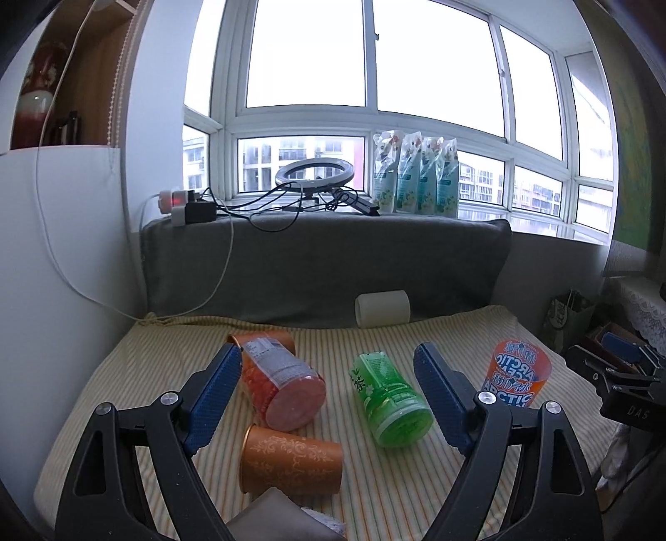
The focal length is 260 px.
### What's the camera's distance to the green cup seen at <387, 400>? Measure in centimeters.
24 centimeters

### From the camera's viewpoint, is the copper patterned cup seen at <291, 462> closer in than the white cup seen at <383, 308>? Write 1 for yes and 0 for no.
1

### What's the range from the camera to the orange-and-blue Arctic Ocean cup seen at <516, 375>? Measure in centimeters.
18 centimeters

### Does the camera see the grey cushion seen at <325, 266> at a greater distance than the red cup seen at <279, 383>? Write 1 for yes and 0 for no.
1

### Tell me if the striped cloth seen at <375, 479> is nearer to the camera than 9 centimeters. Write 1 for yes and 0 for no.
0

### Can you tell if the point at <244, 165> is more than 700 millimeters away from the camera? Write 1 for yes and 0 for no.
1

